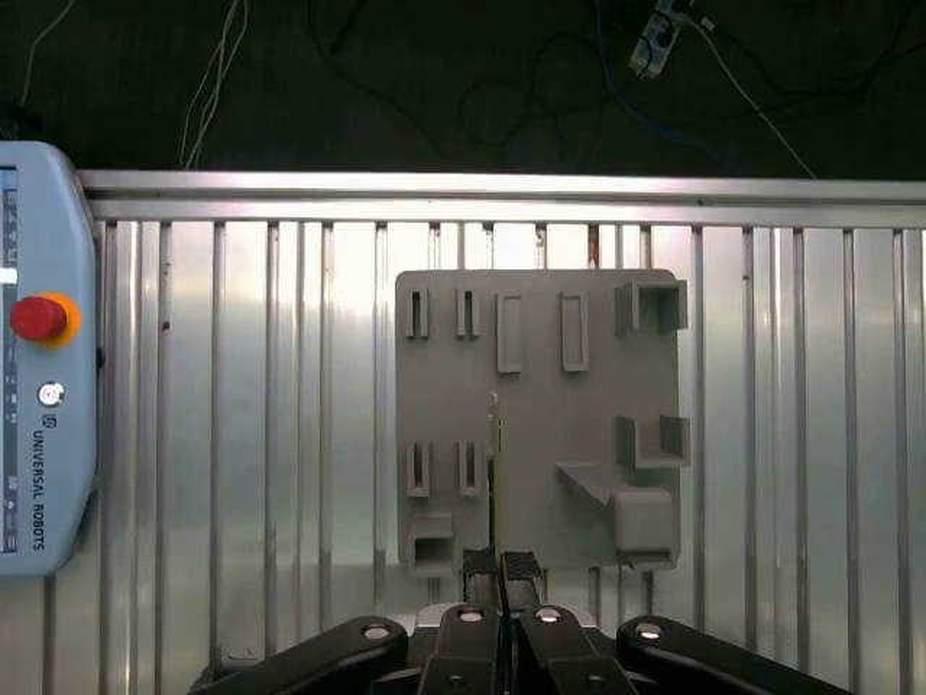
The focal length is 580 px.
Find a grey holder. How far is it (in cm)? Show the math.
Pixel: (573, 348)
Endpoints: (540, 270), (545, 566)
Span in the image = √((545 − 540)² + (566 − 270)²) = 296 px
Real span ≈ 21.5 cm
Depth = focal length × real span / span in the image = 580 × 21.5 / 296 = 42.1 cm
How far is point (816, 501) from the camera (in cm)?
43.1
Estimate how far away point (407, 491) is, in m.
0.391
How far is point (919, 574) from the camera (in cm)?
43.2
